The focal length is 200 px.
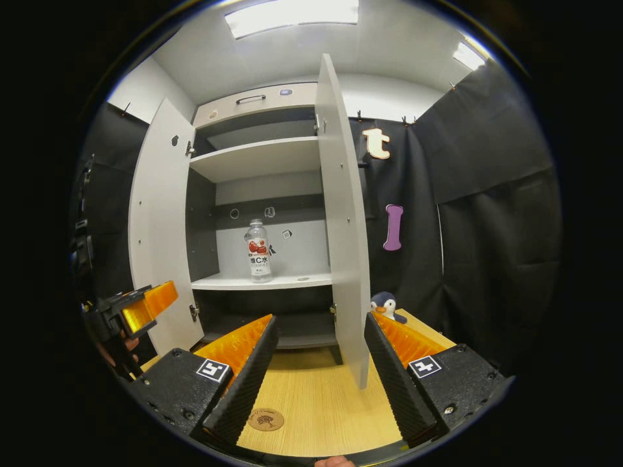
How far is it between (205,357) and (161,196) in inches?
22.87

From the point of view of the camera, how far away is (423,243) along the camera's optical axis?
1.072 metres

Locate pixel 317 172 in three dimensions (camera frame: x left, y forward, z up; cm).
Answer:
(-2.7, 86.4, 32.1)

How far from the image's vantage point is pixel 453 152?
81.2 centimetres

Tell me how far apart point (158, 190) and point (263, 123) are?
0.486 m

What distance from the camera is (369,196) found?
1.087m

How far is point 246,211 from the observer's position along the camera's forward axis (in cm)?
86.7

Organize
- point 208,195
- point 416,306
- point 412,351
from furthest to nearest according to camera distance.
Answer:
point 416,306 > point 208,195 > point 412,351

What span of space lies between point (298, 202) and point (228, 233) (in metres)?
0.363

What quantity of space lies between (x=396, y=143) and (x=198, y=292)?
58.98 inches

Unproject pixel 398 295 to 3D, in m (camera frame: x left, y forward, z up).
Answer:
(-0.536, 1.061, -0.421)

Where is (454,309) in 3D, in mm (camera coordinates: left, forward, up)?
(-921, 892, -528)

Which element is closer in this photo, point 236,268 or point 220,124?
point 220,124

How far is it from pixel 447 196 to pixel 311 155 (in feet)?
2.921

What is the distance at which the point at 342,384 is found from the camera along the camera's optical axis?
1.228 feet

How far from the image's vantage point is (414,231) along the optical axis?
107.7cm

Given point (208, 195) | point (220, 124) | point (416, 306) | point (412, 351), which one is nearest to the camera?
point (412, 351)

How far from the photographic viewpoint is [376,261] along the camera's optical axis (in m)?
1.067

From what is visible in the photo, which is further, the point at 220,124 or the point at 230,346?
the point at 220,124

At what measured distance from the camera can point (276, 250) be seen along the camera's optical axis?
857mm

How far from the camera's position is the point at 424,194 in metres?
1.088

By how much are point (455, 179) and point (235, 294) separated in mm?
1426
